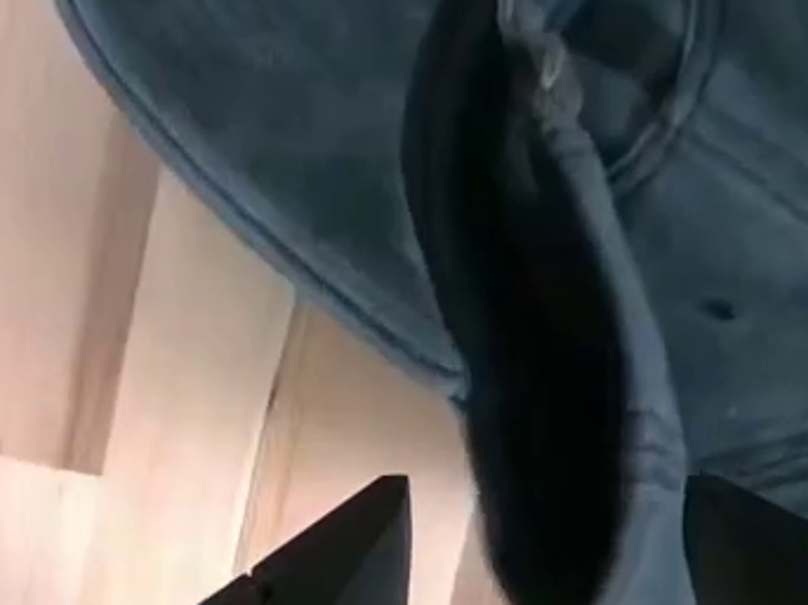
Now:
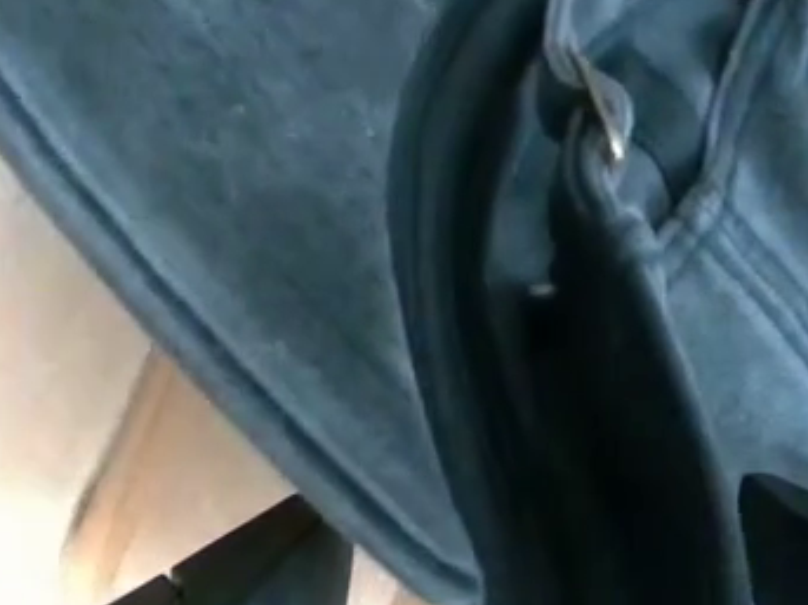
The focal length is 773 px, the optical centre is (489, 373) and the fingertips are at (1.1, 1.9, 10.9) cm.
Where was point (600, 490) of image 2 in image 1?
[588, 326]
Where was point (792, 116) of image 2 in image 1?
[757, 15]
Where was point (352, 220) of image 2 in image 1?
[375, 171]
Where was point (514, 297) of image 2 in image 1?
[514, 204]
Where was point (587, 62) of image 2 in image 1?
[537, 24]
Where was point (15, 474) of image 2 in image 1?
[235, 373]
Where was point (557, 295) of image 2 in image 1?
[541, 195]
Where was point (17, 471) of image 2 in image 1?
[236, 369]
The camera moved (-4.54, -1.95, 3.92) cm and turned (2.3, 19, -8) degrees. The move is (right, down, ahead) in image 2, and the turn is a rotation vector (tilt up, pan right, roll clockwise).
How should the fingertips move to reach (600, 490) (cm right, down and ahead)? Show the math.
Match in image 1: (588, 326)
Lens distortion: small
Corrected for the turn = (588, 326) rotated by (-2.3, -19, 8) degrees = (333, 353)
Parallax in x = 333 - 600 = -267 px
Pixels from centre = 333 - 489 = -156 px
Depth = (focal length × move right - pixels from centre × move ahead) / parallax = (773 × (-4.54) - (-156) × 3.92) / (-267) = (-3509.42 - (-611.52)) / (-267) = -2897.9 / (-267) = 10.9 cm
Right of the camera = (x - centre x) × depth / focal length = (600 - 489) × 10.9 / 773 = 1.6 cm
Down from the camera = (y - centre y) × depth / focal length = (490 - 373) × 10.9 / 773 = 1.6 cm
From the fingertips = (right, down, depth) - fingertips = (1.6, 1.6, 10.9) - (1.1, 1.9, 10.9) = (0.5, -0.3, 0.0) cm
Between the fingers? yes
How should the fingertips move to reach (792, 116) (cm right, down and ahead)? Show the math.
Match in image 1: (757, 15)
Lens distortion: small
Corrected for the turn = (757, 15) rotated by (-2.3, -19, 8) degrees = (530, 94)
Parallax in x = 530 - 792 = -262 px
Pixels from centre = 530 - 489 = 41 px
Depth = (focal length × move right - pixels from centre × move ahead) / parallax = (773 × (-4.54) - 41 × 3.92) / (-262) = (-3509.42 - 160.72) / (-262) = -3670.14 / (-262) = 14.0 cm
Right of the camera = (x - centre x) × depth / focal length = (792 - 489) × 14.0 / 773 = 5.5 cm
Down from the camera = (y - centre y) × depth / focal length = (116 - 373) × 14.0 / 773 = -4.7 cm
From the fingertips = (right, down, depth) - fingertips = (5.5, -4.7, 14.0) - (1.1, 1.9, 10.9) = (4.4, -6.6, 3.1) cm
Between the fingers? no
